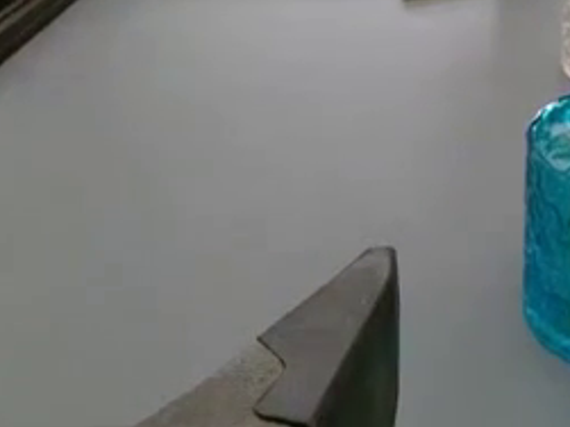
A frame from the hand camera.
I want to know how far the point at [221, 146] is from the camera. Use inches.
16.5 inches
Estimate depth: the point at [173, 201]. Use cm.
38.6 centimeters
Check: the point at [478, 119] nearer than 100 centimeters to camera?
yes
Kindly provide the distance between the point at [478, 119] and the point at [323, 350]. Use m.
0.345 meters
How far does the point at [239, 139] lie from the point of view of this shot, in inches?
16.5 inches
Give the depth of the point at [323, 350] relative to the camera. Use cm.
7.4 centimeters
